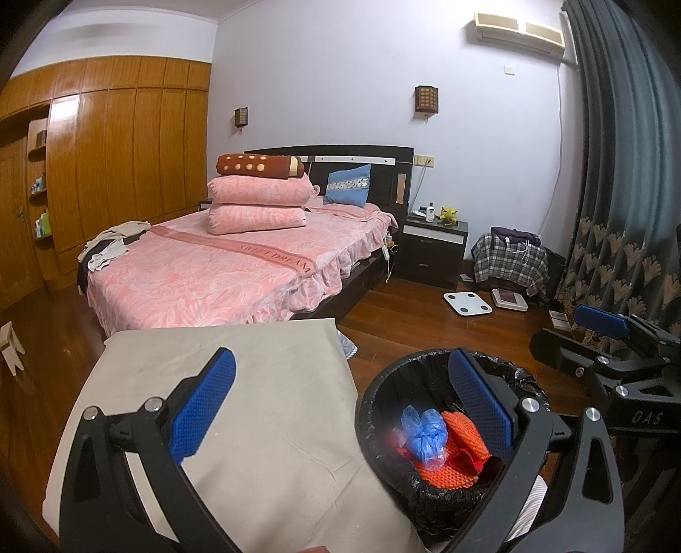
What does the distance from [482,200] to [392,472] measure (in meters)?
2.118

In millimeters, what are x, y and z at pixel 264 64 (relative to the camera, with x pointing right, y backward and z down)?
(-922, -2204, -2530)

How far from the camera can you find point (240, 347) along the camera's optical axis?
51.1 cm

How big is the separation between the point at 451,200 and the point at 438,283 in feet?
2.332

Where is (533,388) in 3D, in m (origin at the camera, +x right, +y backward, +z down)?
(0.349, -0.353, 0.199)

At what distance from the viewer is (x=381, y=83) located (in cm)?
183.0

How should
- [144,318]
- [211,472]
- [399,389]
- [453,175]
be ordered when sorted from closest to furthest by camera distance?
[211,472]
[399,389]
[144,318]
[453,175]

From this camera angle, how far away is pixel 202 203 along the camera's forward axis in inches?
114.18

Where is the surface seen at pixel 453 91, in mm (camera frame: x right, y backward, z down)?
(922, -1613, -1561)

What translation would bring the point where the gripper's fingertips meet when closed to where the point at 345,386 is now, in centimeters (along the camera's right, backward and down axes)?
(0.6, -30.8, 15.4)

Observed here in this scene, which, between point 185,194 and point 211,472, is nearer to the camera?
point 211,472

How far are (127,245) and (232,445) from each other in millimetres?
1618

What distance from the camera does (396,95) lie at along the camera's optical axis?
1.823m

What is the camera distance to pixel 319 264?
3.836 feet

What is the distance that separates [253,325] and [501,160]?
2117 millimetres

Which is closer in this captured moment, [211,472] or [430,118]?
[211,472]

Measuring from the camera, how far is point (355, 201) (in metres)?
1.992

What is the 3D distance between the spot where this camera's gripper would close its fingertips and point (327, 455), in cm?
27.4

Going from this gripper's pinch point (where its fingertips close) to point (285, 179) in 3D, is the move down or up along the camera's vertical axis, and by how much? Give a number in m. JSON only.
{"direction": "up", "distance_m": 0.623}

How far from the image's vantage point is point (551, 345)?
0.102 m

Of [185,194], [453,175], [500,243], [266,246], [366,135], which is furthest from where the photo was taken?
[185,194]

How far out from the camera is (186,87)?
2287 mm

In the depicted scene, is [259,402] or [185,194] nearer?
[259,402]

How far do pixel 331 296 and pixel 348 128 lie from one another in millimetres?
1723

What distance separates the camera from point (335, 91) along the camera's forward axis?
6.681 ft

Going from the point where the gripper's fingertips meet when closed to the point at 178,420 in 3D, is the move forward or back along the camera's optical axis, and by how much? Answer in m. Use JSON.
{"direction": "back", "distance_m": 0.065}

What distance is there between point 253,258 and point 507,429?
1135 millimetres
